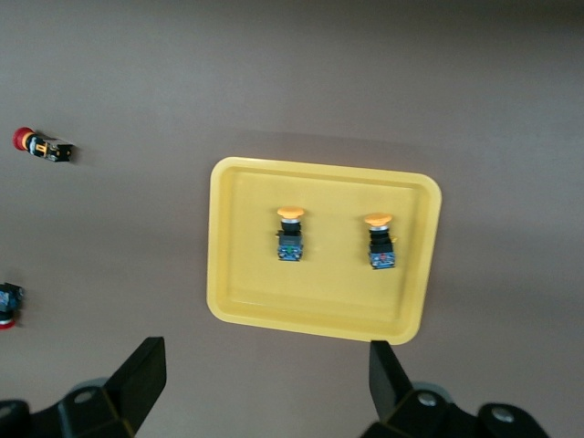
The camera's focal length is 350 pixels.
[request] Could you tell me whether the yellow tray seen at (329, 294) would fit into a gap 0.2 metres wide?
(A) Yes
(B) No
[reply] B
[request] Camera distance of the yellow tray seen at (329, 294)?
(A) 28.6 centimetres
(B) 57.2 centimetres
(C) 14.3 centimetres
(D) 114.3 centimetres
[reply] B
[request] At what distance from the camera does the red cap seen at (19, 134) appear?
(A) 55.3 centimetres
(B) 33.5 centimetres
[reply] A
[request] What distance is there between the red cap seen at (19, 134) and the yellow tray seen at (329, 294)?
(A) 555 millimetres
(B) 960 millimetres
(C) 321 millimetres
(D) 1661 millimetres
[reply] A
